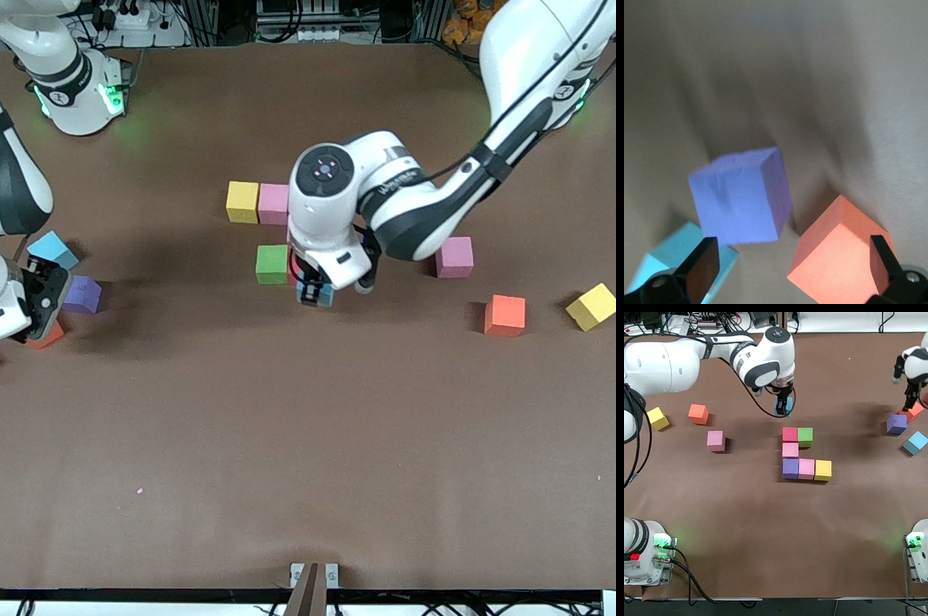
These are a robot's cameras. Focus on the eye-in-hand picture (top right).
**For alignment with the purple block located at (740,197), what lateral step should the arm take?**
left 4.0 cm

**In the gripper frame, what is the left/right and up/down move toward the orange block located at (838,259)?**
right 3.0 cm / down 2.5 cm

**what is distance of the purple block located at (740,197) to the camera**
18.5 cm

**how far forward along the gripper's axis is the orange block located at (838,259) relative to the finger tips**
1.8 cm

